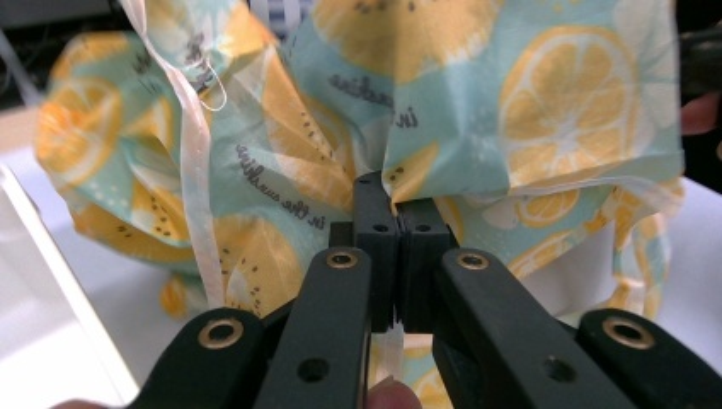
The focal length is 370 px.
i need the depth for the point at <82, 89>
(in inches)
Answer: 4.3 in
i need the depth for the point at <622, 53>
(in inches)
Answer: 4.0 in
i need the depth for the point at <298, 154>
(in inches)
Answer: 4.3 in
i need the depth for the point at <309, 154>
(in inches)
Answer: 4.3 in
